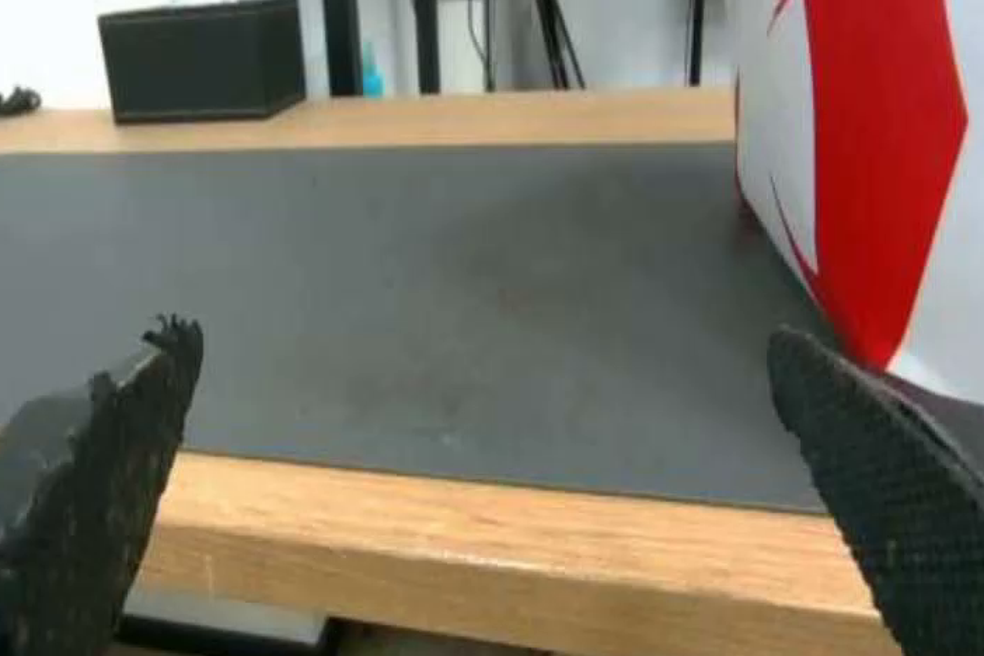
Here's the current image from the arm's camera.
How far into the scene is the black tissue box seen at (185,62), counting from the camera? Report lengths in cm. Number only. 78.1
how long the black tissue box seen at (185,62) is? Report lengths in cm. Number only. 22.7
